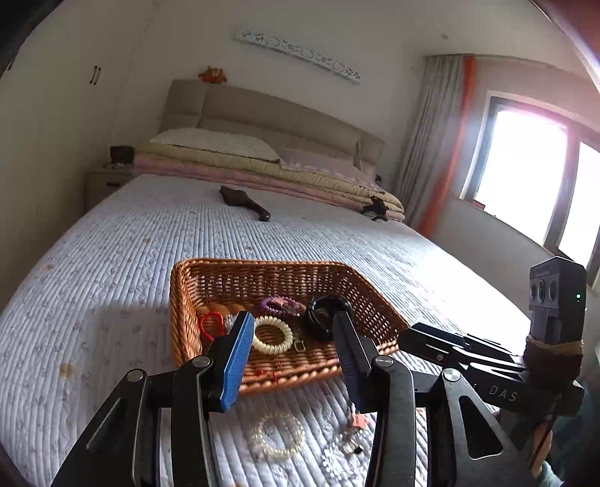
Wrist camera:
Prompt: Measure the small black tripod near (376, 208) to the purple scrunchie near (282, 305), straight line.
A: 2180mm
B: 400mm
C: 703mm
D: 1238mm
Response: D

Prompt: Measure the black watch near (323, 314) to point (242, 95), straight line.
A: 993mm
B: 1680mm
C: 2844mm
Response: B

Prompt: Measure the folded bedding near (263, 172) to the dark brush near (246, 202), straight line.
A: 668mm
B: 1066mm
C: 419mm
D: 1701mm
Response: C

Prompt: Measure point (236, 446) to point (184, 361), straight line.
A: 384mm
B: 93mm
C: 189mm
Response: B

Prompt: Measure point (295, 178) to point (374, 239), straight line.
A: 357mm
B: 575mm
Response: B

Prompt: Measure point (312, 451) to point (125, 190), straight line.
A: 1506mm
B: 863mm
Response: B

Prompt: Is the black watch near (323, 314) nearer than 500mm to the camera or not?
A: Yes
B: No
Response: A

Prompt: What is the distance between the camera and the folded bedding near (263, 172)?
A: 575mm
B: 2217mm
C: 1129mm
Response: C

